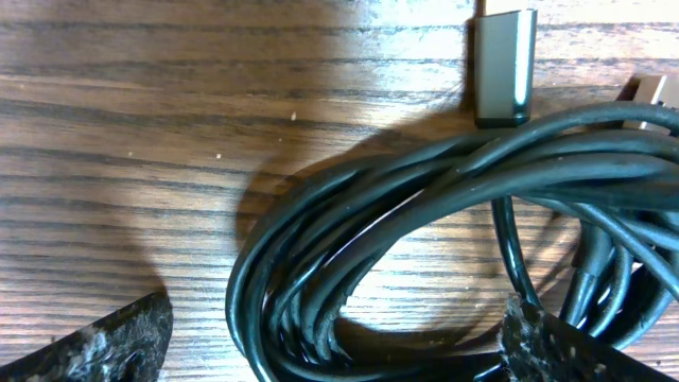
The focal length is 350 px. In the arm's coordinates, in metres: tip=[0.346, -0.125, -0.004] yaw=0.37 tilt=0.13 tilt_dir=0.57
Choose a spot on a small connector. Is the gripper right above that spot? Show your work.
Small connector: at (659, 86)
Where the gripper would land: (337, 313)
Gap right in the picture ~ 0.073 m
Gap up in the picture ~ 0.059 m
Picture right, in the arm's axes = (cos(yaw), sin(yaw)) = (cos(0.37), sin(0.37)) = (0.932, 0.362)
Picture up, in the arm's axes = (-sin(yaw), cos(yaw)) = (-0.362, 0.932)
Move = gap right * picture right + gap up * picture up = 0.073 * (0.932, 0.362) + 0.059 * (-0.362, 0.932) = (0.047, 0.081) m
New position = tip + move = (0.346, -0.125) + (0.047, 0.081) = (0.393, -0.044) m
Distance to move = sqrt(0.047**2 + 0.081**2) = 0.094 m
Lined up (within 0.02 m)? 0.094 >= 0.02, so no
